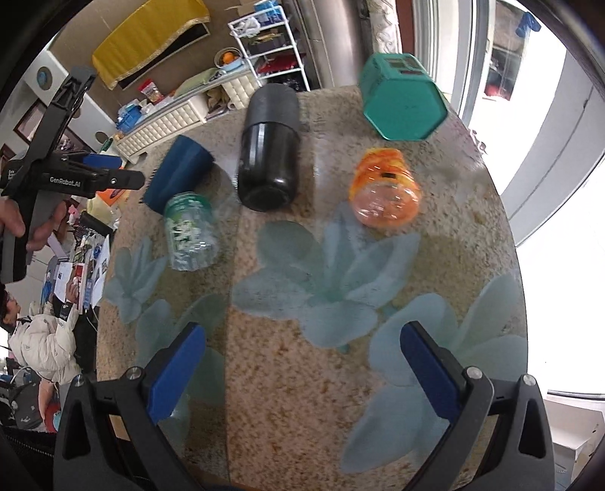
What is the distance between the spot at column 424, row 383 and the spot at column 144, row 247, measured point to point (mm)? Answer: Just about 406 millimetres.
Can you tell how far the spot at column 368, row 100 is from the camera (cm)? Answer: Roughly 21.5 centimetres.
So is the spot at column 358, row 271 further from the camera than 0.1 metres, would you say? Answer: yes
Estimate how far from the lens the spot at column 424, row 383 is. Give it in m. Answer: Close to 0.080 metres.
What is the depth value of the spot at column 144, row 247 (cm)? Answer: Close to 32.1 centimetres.
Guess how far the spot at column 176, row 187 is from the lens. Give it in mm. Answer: Depth: 289 millimetres.
